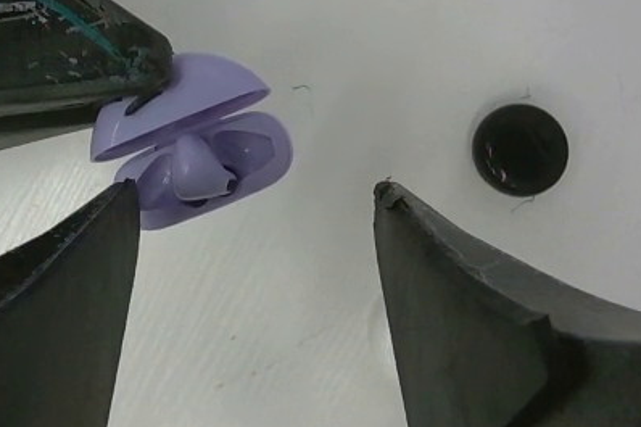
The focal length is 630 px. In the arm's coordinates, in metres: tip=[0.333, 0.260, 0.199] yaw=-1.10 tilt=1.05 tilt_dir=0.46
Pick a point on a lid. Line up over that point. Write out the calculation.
Lid: at (211, 87)
Where the gripper would land: (255, 196)
Gap right in the image ≈ -0.011 m
Gap up in the image ≈ 0.025 m
Image right, in the arm's axes = (cos(yaw), sin(yaw)) = (cos(-1.10), sin(-1.10)) = (0.454, -0.891)
Image up, in the arm's axes = (-sin(yaw), cos(yaw)) = (0.891, 0.454)
Move = gap right · image right + gap up · image up = -0.011 · (0.454, -0.891) + 0.025 · (0.891, 0.454) = (0.017, 0.021) m
New position = tip + move = (0.333, 0.260) + (0.017, 0.021) = (0.350, 0.281) m
Distance to move = √(0.017² + 0.021²) = 0.027 m
Lined up already (within 0.02 m)? 0.027 ≥ 0.02, so no
